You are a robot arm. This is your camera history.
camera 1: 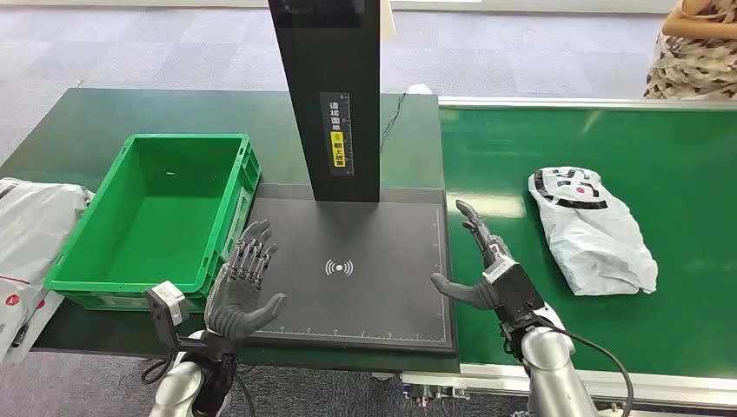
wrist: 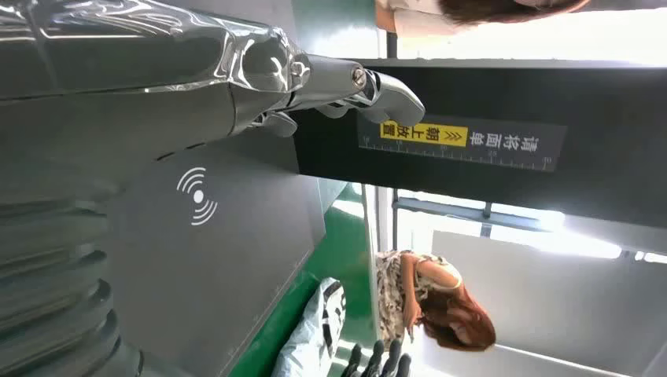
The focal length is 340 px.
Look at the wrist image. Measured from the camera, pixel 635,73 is 9.2 inches away.
